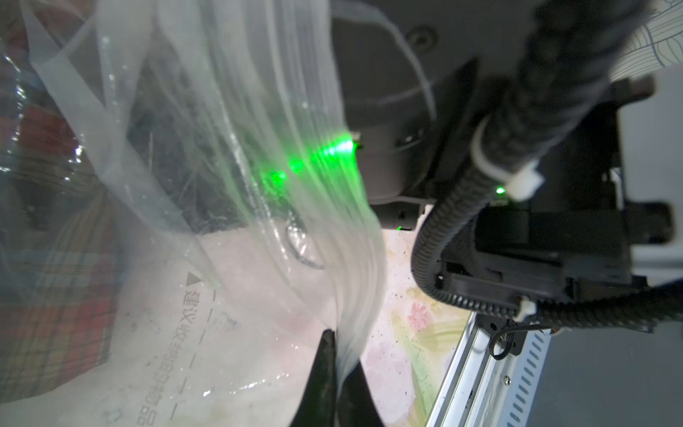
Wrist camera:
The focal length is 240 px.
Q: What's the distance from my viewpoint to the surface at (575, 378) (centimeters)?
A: around 33.1 centimeters
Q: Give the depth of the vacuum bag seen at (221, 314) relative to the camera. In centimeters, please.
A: around 22.1 centimeters
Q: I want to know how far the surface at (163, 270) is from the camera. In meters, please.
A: around 0.214 meters
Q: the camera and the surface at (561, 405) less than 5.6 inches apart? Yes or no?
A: no
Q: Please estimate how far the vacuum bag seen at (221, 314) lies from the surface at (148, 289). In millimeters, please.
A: around 64 millimeters
